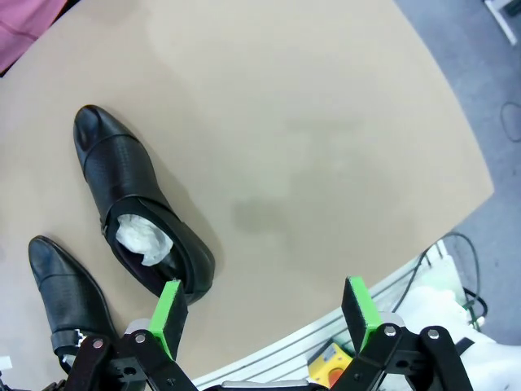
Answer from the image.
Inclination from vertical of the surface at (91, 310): 19 deg
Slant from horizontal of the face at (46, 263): 18 deg
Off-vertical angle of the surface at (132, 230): 56 deg
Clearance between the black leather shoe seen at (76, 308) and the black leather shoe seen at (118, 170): 9.7cm
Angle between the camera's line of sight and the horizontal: 86 deg
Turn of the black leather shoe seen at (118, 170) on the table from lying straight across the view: 57 deg
